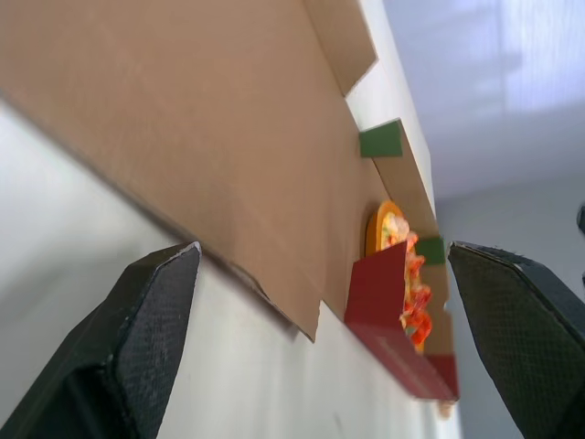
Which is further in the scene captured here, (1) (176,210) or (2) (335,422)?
(2) (335,422)

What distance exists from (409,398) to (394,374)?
104 millimetres

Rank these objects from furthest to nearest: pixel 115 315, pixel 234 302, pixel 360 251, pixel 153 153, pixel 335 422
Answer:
1. pixel 360 251
2. pixel 335 422
3. pixel 234 302
4. pixel 153 153
5. pixel 115 315

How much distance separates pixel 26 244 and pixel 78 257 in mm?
12

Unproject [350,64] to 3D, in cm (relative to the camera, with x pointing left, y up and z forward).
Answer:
(-4.8, 13.4, 30.6)

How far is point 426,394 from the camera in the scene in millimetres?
353

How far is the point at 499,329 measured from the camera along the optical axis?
0.255ft

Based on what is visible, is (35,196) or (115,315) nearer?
(115,315)

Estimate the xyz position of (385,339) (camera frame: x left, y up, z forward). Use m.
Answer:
(-0.063, -0.082, 0.249)

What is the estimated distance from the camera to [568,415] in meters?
0.060

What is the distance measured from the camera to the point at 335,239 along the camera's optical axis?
0.856 ft

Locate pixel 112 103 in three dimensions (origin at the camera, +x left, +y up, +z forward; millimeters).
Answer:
(53, 34, 104)

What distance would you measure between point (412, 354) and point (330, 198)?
12.7cm

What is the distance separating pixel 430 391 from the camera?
341mm

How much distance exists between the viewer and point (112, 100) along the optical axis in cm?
10.4

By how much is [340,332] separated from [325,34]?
0.232 meters

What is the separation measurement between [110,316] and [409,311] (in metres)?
0.287

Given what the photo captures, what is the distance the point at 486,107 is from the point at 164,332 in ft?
3.275

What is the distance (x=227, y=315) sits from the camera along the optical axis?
5.40 inches

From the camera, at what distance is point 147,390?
0.065m

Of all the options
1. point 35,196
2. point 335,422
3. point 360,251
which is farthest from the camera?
point 360,251

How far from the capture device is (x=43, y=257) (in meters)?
0.088

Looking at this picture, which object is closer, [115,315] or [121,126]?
[115,315]
